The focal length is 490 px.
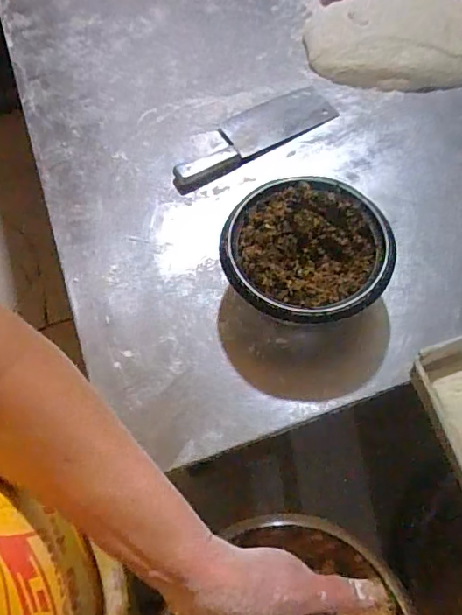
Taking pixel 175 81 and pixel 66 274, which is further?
pixel 175 81

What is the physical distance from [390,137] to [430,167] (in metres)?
0.07

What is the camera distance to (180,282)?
0.64 m

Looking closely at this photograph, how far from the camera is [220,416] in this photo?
0.56 m

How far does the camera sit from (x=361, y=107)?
2.458 ft

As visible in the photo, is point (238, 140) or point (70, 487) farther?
point (238, 140)

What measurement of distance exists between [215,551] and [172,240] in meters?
0.44

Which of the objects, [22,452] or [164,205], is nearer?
[22,452]

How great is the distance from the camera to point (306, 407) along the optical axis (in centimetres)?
56.5

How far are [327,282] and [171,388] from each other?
221mm

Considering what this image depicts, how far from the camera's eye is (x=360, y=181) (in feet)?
2.30

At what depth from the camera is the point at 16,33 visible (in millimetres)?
887

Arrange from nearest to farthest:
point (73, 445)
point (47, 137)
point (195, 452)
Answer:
point (73, 445) < point (195, 452) < point (47, 137)

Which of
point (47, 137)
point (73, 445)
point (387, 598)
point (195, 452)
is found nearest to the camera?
point (73, 445)

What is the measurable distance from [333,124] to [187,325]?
378 mm

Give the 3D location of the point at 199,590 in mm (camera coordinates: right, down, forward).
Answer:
(-20, 175, 304)

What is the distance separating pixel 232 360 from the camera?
23.33 inches

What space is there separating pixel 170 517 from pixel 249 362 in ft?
0.94

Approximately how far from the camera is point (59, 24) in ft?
2.82

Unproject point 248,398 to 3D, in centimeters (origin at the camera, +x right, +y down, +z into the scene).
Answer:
(2.1, 10.6, 57.1)

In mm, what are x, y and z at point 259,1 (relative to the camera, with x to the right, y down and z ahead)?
(47, -509, 827)

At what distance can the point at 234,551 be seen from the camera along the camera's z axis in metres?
0.33

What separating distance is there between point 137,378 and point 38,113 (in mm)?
486
